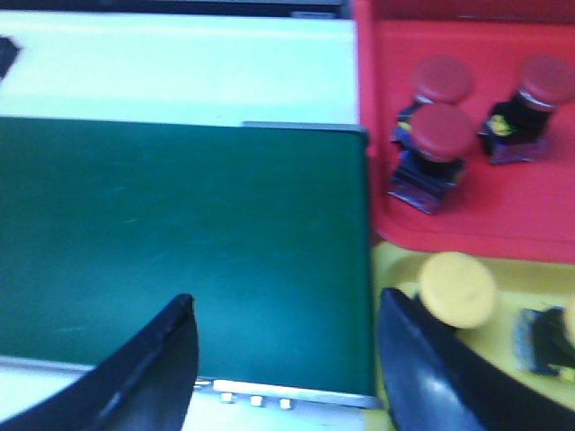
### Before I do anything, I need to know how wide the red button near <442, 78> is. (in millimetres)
36 mm

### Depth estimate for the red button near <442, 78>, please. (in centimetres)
28.0 cm

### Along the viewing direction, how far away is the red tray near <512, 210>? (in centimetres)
32.0 cm

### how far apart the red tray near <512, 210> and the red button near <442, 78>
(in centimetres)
11.3 cm

